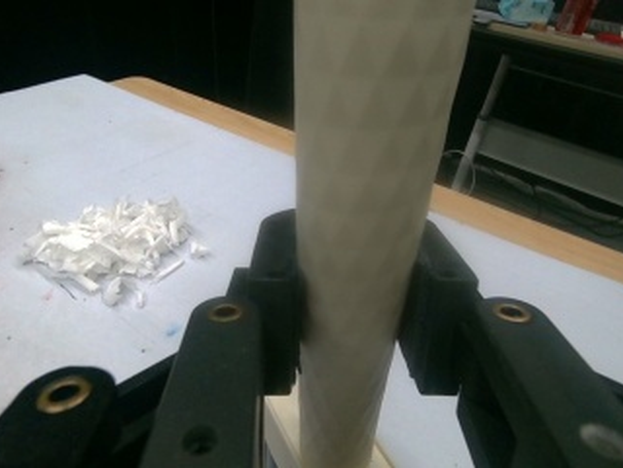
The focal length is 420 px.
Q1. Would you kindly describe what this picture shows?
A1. A black two-fingered gripper grasps a tall, pale object with a faint triangle pattern above a white table with a wooden edge, with a heap of white scraps to the left and a few items on another surface in the background.

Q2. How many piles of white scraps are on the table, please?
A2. Just one pile.

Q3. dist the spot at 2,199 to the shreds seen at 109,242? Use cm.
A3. Roughly 13.1 centimeters

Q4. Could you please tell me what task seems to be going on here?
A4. The gripper seems to be holding a pale, cylinder-like object upright over a table, perhaps to clear up the white scraps.

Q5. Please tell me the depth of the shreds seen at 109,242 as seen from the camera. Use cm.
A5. Roughly 33.2 centimeters

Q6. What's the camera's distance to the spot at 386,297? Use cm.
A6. Roughly 8.3 centimeters

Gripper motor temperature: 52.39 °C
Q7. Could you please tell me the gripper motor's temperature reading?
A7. The gripper motor temperature reads 52.39 °C.

